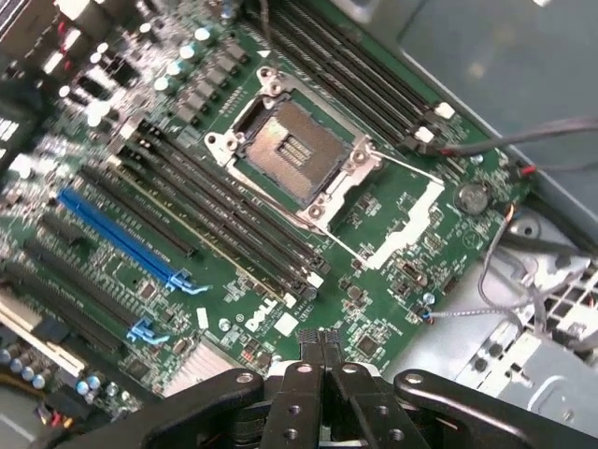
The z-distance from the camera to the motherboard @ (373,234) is 252 mm.
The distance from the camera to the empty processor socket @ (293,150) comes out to 245 mm.
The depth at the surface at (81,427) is 219 mm.
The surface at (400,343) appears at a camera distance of 256 mm.
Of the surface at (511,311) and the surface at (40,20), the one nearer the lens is the surface at (40,20).
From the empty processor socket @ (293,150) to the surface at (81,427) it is 215 mm.
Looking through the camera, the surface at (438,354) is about 275 mm away.
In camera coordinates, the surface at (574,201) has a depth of 250 mm.
